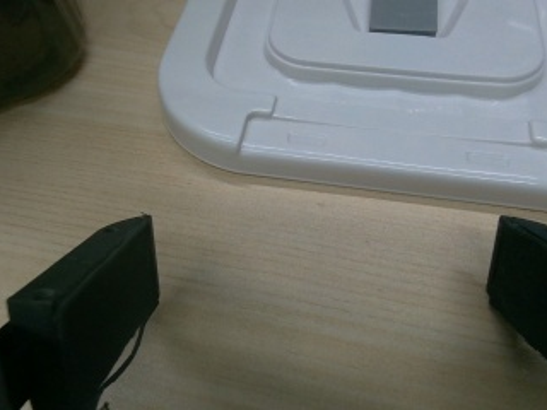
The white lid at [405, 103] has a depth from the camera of 12.5 cm.
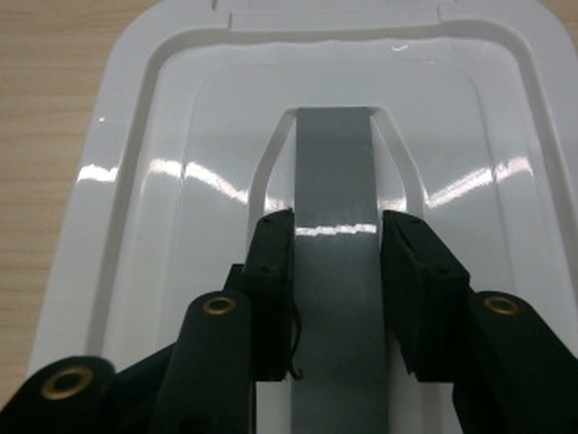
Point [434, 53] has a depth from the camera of 14.2 cm.
